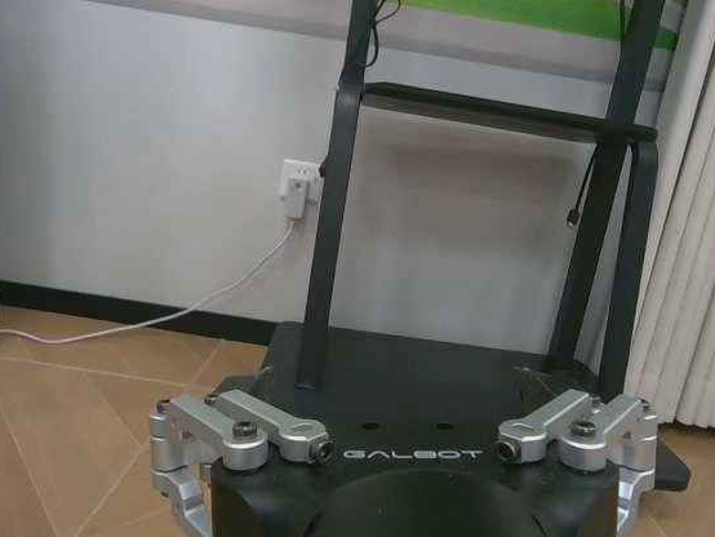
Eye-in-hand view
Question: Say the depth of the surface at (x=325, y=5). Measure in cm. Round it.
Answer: Roughly 101 centimetres.

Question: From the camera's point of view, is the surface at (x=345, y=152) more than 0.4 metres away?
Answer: Yep

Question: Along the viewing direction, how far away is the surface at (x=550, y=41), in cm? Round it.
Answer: Looks like 101 centimetres.

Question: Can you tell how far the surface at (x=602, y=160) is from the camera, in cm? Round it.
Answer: It's roughly 95 centimetres from the lens.

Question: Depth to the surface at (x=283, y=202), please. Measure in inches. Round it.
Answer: About 44 inches.

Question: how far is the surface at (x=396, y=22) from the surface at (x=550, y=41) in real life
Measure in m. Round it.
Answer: 0.32 metres or so.

